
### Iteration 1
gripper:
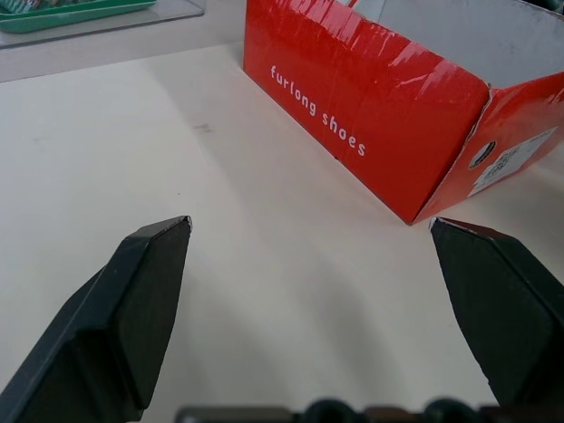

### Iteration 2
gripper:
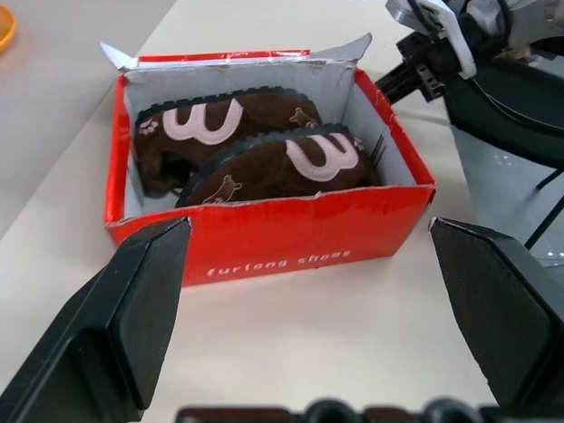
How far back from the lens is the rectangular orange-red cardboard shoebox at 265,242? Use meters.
About 0.217 m
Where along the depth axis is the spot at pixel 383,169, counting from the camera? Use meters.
About 0.265 m
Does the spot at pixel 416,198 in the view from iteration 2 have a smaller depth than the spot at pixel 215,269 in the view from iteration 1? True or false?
False
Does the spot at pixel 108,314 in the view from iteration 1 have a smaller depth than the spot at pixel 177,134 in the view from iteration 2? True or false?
True
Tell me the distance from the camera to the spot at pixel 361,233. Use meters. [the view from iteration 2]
About 0.233 m
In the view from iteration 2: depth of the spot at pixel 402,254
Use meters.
About 0.277 m
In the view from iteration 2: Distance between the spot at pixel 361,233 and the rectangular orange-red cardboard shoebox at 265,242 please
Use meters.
About 0.063 m
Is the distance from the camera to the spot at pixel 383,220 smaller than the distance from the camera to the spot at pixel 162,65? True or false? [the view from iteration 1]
True
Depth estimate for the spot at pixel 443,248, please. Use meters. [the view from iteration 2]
About 0.099 m
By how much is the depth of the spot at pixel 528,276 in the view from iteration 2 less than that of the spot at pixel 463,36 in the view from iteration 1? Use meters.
0.198 m
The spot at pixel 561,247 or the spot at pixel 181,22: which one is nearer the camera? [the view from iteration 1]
The spot at pixel 561,247
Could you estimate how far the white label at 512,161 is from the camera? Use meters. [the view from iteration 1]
About 0.210 m
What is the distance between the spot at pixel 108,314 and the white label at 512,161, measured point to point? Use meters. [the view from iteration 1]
About 0.229 m
